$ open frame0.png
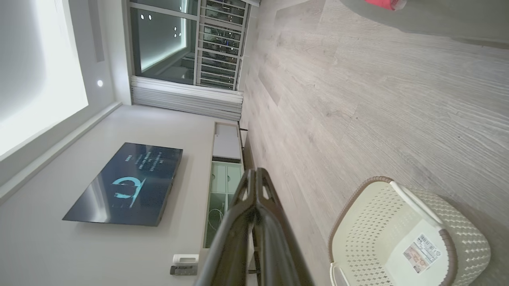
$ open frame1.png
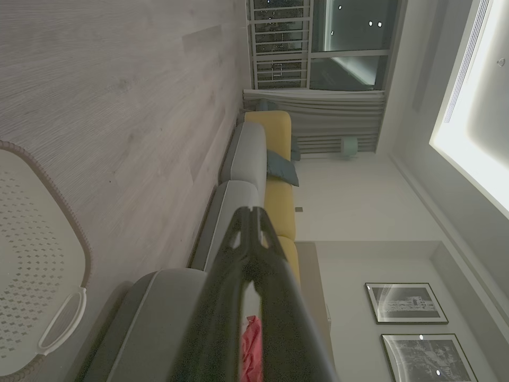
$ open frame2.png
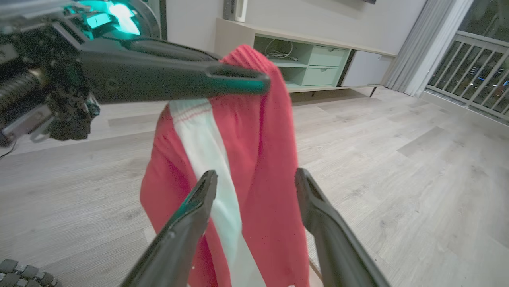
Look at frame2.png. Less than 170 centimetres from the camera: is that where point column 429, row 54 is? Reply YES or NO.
NO

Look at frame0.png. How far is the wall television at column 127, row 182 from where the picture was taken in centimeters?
approx. 206 centimetres

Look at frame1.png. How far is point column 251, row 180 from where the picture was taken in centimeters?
approx. 214 centimetres

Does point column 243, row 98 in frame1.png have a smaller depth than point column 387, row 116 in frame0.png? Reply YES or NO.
NO

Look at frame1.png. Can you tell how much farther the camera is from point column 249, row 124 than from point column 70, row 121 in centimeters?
approx. 243 centimetres

